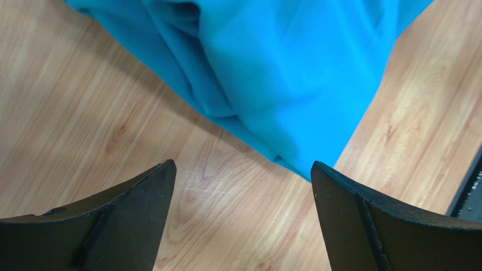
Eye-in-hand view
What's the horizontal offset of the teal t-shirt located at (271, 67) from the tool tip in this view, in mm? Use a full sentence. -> The side offset from the fingertips to the teal t-shirt located at (271, 67) works out to 15 millimeters right.
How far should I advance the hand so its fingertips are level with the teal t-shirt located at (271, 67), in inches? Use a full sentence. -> Measured along the approach axis, the fingertips are short of the teal t-shirt located at (271, 67) by 1.3 inches.
